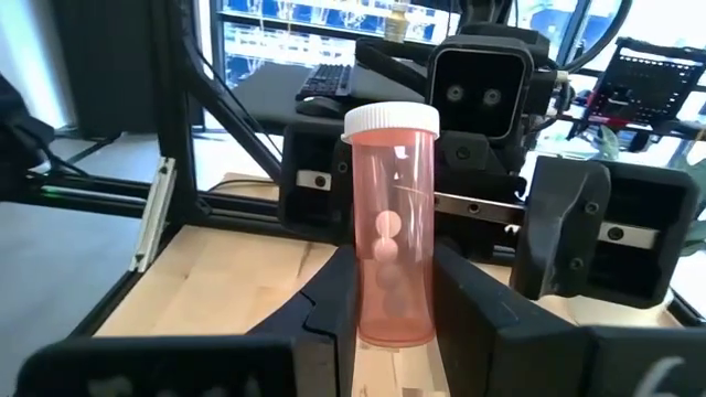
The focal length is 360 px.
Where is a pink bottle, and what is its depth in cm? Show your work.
Position in the image: (391, 133)
Opposite edges: (390, 103), (390, 346)
Span in pixels = 346 − 103 = 243 px
True span ≈ 6.3 cm
Depth = focal length × true span ÷ span in pixels = 360 × 6.3 ÷ 243 = 9.3 cm
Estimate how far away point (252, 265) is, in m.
0.471
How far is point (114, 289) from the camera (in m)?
0.400
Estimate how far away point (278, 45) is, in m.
2.295
